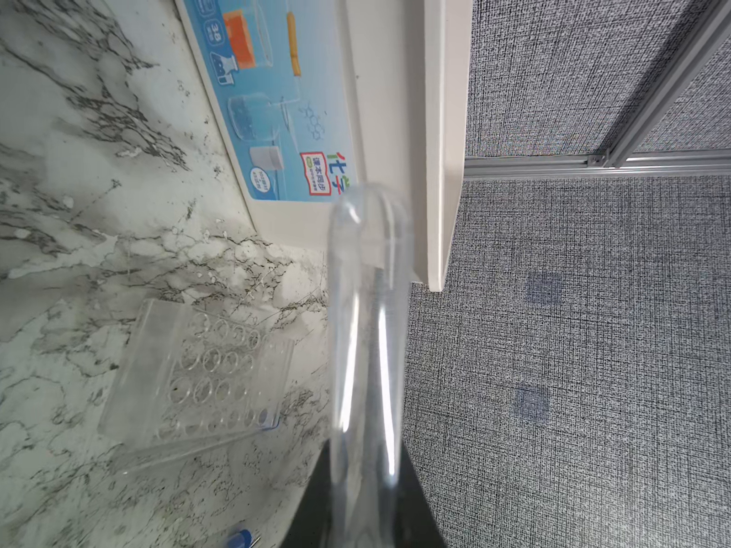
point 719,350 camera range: 58 cm
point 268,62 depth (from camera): 19 cm
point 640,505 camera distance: 56 cm
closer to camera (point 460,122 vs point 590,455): point 460,122
